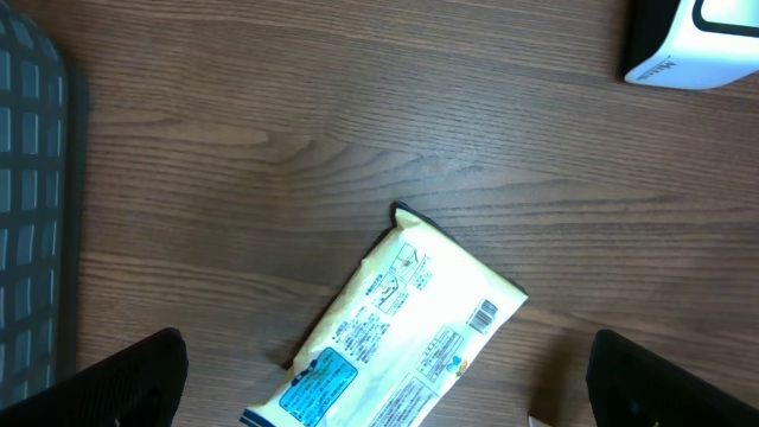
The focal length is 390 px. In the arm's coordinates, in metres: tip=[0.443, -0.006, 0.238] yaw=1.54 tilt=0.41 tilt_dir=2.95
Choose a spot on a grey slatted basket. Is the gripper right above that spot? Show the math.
Grey slatted basket: at (43, 87)
Where the gripper would land: (360, 238)
Error right in the image ≈ -0.213 m
Error up in the image ≈ 0.107 m
Image right, in the arm's axes = (cos(yaw), sin(yaw)) = (cos(1.54), sin(1.54)) = (0.031, 1.000)
Image up, in the arm's axes = (-sin(yaw), cos(yaw)) = (-1.000, 0.031)
Move = error right × image right + error up × image up = -0.213 × (0.031, 1.000) + 0.107 × (-1.000, 0.031) = (-0.114, -0.210) m
New position = tip + move = (0.443, -0.006) + (-0.114, -0.210) = (0.329, -0.216) m
Distance to move = √((-0.114)² + (-0.210)²) = 0.239 m
Lined up (within 0.02 m)? 0.239 ≥ 0.02, so no
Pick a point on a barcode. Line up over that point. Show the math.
Barcode: at (483, 318)
Where the gripper would land: (360, 238)
Error right in the image ≈ 0.099 m
Error up in the image ≈ -0.059 m
Image right, in the arm's axes = (cos(yaw), sin(yaw)) = (cos(1.54), sin(1.54)) = (0.031, 1.000)
Image up, in the arm's axes = (-sin(yaw), cos(yaw)) = (-1.000, 0.031)
Move = error right × image right + error up × image up = 0.099 × (0.031, 1.000) + (-0.059) × (-1.000, 0.031) = (0.062, 0.097) m
New position = tip + move = (0.443, -0.006) + (0.062, 0.097) = (0.505, 0.091) m
Distance to move = √(0.062² + 0.097²) = 0.115 m
Already lined up (within 0.02 m)? 0.115 ≥ 0.02, so no
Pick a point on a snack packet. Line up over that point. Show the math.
Snack packet: at (422, 306)
Where the gripper would land: (360, 238)
Error right in the image ≈ 0.052 m
Error up in the image ≈ -0.052 m
Image right, in the arm's axes = (cos(yaw), sin(yaw)) = (cos(1.54), sin(1.54)) = (0.031, 1.000)
Image up, in the arm's axes = (-sin(yaw), cos(yaw)) = (-1.000, 0.031)
Move = error right × image right + error up × image up = 0.052 × (0.031, 1.000) + (-0.052) × (-1.000, 0.031) = (0.054, 0.050) m
New position = tip + move = (0.443, -0.006) + (0.054, 0.050) = (0.497, 0.044) m
Distance to move = √(0.054² + 0.050²) = 0.074 m
Already lined up (within 0.02 m)? 0.074 ≥ 0.02, so no
